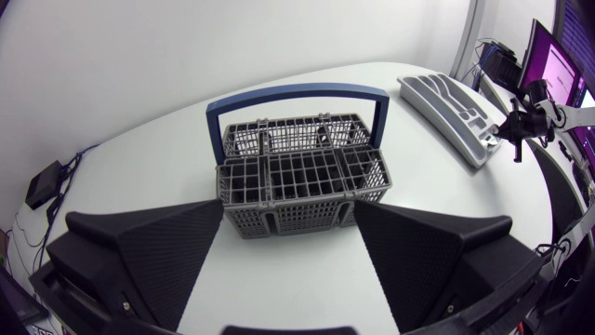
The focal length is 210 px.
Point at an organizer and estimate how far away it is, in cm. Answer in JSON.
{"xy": [300, 164], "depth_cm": 27.6}
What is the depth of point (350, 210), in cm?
28.1
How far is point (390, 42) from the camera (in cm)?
74.0
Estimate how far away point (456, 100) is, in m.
0.58
